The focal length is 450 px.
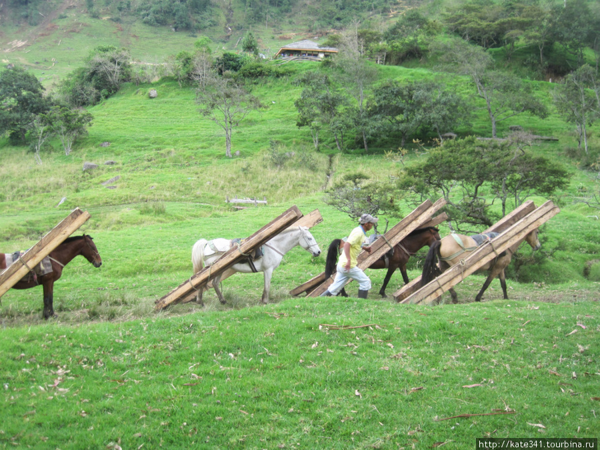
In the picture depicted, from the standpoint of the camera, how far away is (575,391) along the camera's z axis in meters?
6.60

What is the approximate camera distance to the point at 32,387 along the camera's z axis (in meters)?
6.42

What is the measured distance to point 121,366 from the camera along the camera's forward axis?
23.9ft

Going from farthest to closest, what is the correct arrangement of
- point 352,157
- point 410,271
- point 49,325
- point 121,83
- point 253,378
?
point 121,83 > point 352,157 > point 410,271 > point 49,325 > point 253,378

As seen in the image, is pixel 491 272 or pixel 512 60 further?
pixel 512 60

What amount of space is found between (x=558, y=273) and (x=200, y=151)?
37.0 m

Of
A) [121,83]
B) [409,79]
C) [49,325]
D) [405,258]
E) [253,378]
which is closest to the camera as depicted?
[253,378]

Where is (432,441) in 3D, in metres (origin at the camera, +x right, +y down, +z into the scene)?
(1.62, 2.65, 5.51)

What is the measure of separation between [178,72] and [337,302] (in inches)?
2731

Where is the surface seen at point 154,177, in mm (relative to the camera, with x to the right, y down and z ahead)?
(-12545, -4076, 38750)

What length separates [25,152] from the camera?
50.2 m

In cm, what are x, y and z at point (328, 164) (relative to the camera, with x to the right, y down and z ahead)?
(288, -617, 4578)

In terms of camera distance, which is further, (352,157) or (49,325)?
(352,157)

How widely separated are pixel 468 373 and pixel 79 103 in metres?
76.8

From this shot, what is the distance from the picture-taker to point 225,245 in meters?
12.0

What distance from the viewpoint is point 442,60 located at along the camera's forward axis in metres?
63.5

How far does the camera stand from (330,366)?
7227mm

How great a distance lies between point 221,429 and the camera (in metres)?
5.71

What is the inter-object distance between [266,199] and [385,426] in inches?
1199

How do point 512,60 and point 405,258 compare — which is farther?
point 512,60

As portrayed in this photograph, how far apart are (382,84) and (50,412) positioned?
50324 millimetres

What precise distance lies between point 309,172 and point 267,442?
124 feet

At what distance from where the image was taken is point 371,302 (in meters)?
10.5
